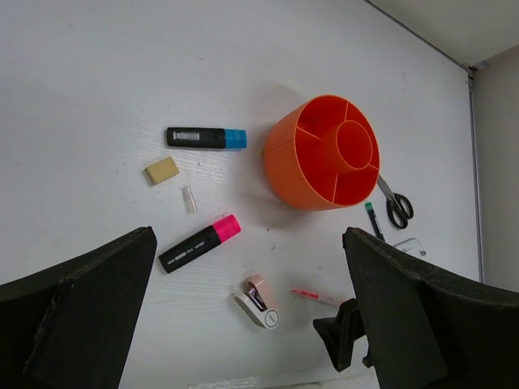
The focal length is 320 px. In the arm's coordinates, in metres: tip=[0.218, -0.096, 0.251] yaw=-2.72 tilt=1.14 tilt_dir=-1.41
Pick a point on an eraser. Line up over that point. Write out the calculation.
Eraser: at (165, 169)
Going straight down, the gripper lands at: (149, 248)
Error right in the picture ≈ 0.009 m
Error up in the picture ≈ 0.090 m
Picture right, in the arm's axes = (cos(yaw), sin(yaw)) = (cos(-2.72), sin(-2.72)) = (-0.912, -0.409)
Picture up, in the arm's axes = (-sin(yaw), cos(yaw)) = (0.409, -0.912)
Move = error right × picture right + error up × picture up = 0.009 × (-0.912, -0.409) + 0.090 × (0.409, -0.912) = (0.029, -0.086) m
Target = tip + move = (0.218, -0.096) + (0.029, -0.086) = (0.247, -0.182) m
Distance to move = √(0.029² + (-0.086)²) = 0.091 m
Lined up before the move (within 0.02 m)? 0.091 ≥ 0.02, so no
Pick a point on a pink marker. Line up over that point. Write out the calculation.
Pink marker: at (213, 235)
Going straight down, the gripper lands at: (149, 248)
Error right in the picture ≈ 0.071 m
Error up in the picture ≈ 0.016 m
Picture right, in the arm's axes = (cos(yaw), sin(yaw)) = (cos(-2.72), sin(-2.72)) = (-0.912, -0.409)
Picture up, in the arm's axes = (-sin(yaw), cos(yaw)) = (0.409, -0.912)
Move = error right × picture right + error up × picture up = 0.071 × (-0.912, -0.409) + 0.016 × (0.409, -0.912) = (-0.058, -0.044) m
Target = tip + move = (0.218, -0.096) + (-0.058, -0.044) = (0.160, -0.140) m
Distance to move = √((-0.058)² + (-0.044)²) = 0.073 m
Lined up before the move (within 0.02 m)? 0.073 ≥ 0.02, so no
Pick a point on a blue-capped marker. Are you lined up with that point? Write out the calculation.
Blue-capped marker: at (179, 137)
Going straight down, the gripper lands at: (149, 248)
Error right in the picture ≈ 0.023 m
Error up in the picture ≈ 0.132 m
Picture right, in the arm's axes = (cos(yaw), sin(yaw)) = (cos(-2.72), sin(-2.72)) = (-0.912, -0.409)
Picture up, in the arm's axes = (-sin(yaw), cos(yaw)) = (0.409, -0.912)
Move = error right × picture right + error up × picture up = 0.023 × (-0.912, -0.409) + 0.132 × (0.409, -0.912) = (0.033, -0.130) m
Target = tip + move = (0.218, -0.096) + (0.033, -0.130) = (0.251, -0.226) m
Distance to move = √(0.033² + (-0.130)²) = 0.134 m
Lined up (within 0.02 m)? 0.134 ≥ 0.02, so no
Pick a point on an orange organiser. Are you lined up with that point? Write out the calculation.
Orange organiser: at (321, 156)
Going straight down, the gripper lands at: (149, 248)
Error right in the picture ≈ 0.181 m
Error up in the picture ≈ 0.112 m
Picture right, in the arm's axes = (cos(yaw), sin(yaw)) = (cos(-2.72), sin(-2.72)) = (-0.912, -0.409)
Picture up, in the arm's axes = (-sin(yaw), cos(yaw)) = (0.409, -0.912)
Move = error right × picture right + error up × picture up = 0.181 × (-0.912, -0.409) + 0.112 × (0.409, -0.912) = (-0.119, -0.176) m
Target = tip + move = (0.218, -0.096) + (-0.119, -0.176) = (0.099, -0.272) m
Distance to move = √((-0.119)² + (-0.176)²) = 0.212 m
Lined up (within 0.02 m)? 0.212 ≥ 0.02, so no
